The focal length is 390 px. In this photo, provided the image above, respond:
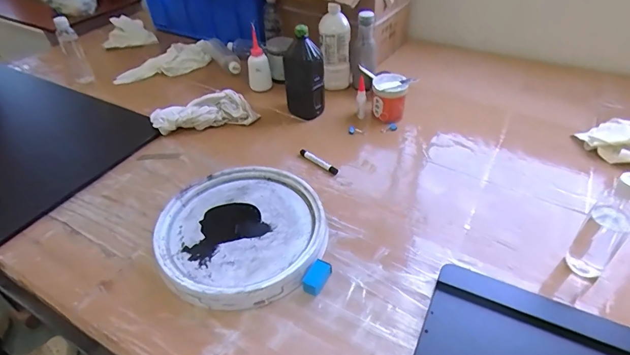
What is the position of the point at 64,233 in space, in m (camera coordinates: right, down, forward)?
(-0.480, 0.107, 0.757)

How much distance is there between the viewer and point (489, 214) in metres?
0.76

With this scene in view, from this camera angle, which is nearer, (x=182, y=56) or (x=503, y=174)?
(x=503, y=174)

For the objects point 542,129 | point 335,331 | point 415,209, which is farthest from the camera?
point 542,129

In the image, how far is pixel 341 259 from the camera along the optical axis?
2.245ft

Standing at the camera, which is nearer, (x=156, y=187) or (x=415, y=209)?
(x=415, y=209)

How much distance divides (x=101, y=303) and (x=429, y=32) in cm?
127.4

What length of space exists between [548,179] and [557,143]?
0.14m

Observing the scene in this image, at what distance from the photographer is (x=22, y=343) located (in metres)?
1.49

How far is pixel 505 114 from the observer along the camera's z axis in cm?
100.6

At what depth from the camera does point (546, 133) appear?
36.98 inches

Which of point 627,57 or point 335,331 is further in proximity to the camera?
point 627,57

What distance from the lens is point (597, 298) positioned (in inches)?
25.05

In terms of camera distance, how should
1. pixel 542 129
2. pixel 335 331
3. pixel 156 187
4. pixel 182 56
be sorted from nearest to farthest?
pixel 335 331
pixel 156 187
pixel 542 129
pixel 182 56

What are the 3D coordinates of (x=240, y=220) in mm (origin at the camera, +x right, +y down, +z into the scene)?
(-140, 81, 737)

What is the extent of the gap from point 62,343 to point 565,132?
171.3cm

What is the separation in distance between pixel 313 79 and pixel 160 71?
545mm

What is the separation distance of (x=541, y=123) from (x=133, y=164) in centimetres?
98.3

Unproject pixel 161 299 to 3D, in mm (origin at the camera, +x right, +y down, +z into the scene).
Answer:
(-249, 198, 640)

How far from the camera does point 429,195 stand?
2.642ft

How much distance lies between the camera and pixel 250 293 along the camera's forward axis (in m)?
0.60

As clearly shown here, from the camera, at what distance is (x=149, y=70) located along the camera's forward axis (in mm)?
1209

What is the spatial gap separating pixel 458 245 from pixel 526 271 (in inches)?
4.51
